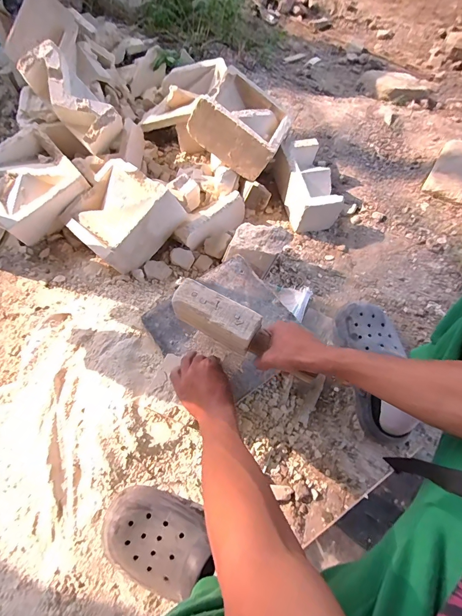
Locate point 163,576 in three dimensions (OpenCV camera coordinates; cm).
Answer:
(-9.3, 36.7, 45.3)

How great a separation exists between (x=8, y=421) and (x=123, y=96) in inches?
34.18

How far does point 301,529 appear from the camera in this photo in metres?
0.559

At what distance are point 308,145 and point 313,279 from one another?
1.078ft

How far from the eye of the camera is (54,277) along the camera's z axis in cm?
73.8

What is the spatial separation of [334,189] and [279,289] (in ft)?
1.119

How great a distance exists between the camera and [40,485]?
0.529 meters

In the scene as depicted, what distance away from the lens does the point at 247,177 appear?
0.809 metres

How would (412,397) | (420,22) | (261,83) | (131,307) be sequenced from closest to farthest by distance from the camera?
(412,397), (131,307), (261,83), (420,22)

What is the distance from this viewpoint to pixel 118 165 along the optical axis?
2.422 feet

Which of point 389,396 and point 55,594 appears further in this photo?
point 55,594

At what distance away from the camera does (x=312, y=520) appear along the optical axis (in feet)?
1.863

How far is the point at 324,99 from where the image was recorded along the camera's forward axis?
1059mm

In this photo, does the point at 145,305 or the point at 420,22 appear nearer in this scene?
the point at 145,305

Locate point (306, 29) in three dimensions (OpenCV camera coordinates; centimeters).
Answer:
(34.8, -128.0, 152.0)

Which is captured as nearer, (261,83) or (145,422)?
(145,422)

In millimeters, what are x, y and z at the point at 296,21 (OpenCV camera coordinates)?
(304, -1323, 1529)

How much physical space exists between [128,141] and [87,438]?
0.658 meters

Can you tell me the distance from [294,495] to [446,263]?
0.615 m

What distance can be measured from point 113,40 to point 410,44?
136.0 cm

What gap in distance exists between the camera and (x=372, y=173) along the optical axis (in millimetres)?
888

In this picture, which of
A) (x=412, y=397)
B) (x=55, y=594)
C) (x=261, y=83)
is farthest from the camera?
(x=261, y=83)

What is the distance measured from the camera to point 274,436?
61.1 cm
